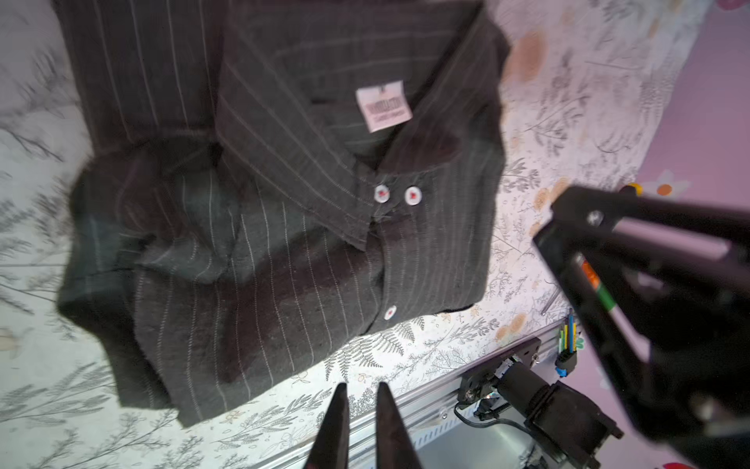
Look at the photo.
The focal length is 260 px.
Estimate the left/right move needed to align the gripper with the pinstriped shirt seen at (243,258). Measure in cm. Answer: left: 7.0
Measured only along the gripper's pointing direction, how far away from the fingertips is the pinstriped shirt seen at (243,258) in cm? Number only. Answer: 7.3
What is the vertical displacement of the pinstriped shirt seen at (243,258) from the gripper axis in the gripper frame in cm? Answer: up: 1.2
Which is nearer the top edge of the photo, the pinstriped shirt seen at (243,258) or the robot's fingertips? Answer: the pinstriped shirt seen at (243,258)
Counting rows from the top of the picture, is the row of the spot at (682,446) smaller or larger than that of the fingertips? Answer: larger
